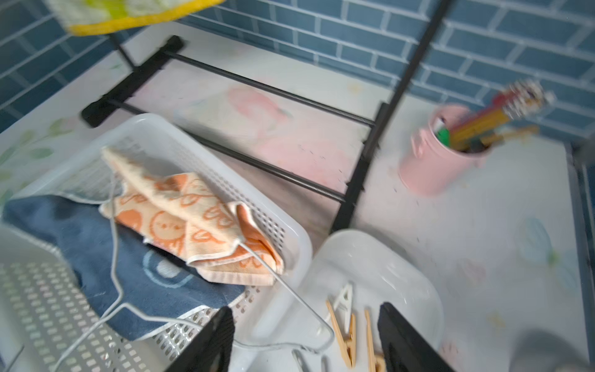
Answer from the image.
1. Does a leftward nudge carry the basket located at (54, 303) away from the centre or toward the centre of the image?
away from the centre
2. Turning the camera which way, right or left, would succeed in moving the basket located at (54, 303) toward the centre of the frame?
left
